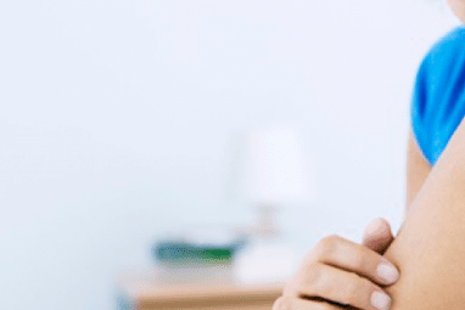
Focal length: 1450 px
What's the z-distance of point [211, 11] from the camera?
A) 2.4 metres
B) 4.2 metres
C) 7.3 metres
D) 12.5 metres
B
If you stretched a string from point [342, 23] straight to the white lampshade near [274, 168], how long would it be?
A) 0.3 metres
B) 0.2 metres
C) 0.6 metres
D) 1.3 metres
C
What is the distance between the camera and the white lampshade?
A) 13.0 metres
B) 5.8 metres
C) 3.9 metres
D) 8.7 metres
C
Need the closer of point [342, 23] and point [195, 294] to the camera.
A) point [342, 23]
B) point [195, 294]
B
